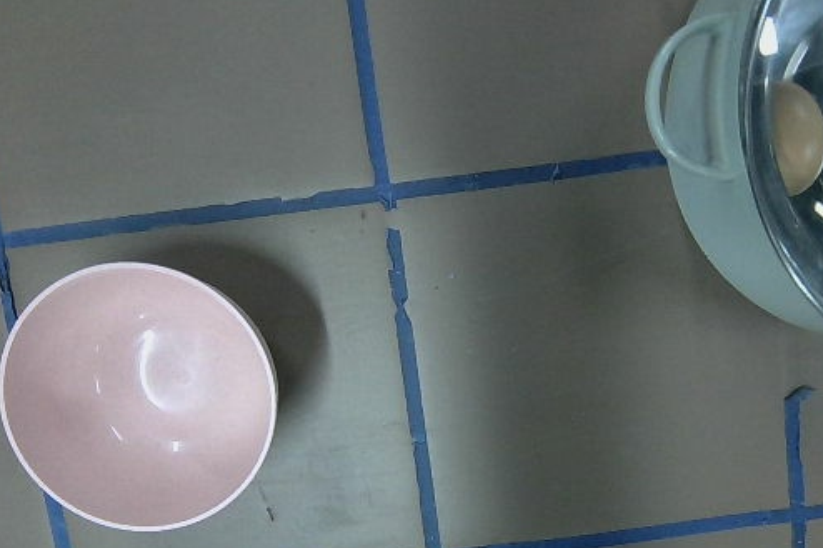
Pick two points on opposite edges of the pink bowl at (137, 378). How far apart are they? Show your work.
Actual size ≈ 14.5 cm
Edges: (137, 264), (137, 528)
Apparent size = 528 − 264 = 264 px
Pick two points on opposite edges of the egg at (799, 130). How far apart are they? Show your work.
Actual size ≈ 5.4 cm
Edges: (799, 85), (799, 194)
Apparent size = 194 − 85 = 109 px
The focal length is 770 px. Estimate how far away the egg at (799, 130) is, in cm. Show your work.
Depth = focal length × actual size / apparent size = 770 × 5.4 / 109 = 38.1 cm
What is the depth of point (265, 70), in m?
0.454
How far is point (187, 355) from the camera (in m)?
0.470
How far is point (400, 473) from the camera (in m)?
0.497
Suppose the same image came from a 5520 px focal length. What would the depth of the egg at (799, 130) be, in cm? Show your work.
Depth = focal length × actual size / apparent size = 5520 × 5.4 / 109 = 273.5 cm
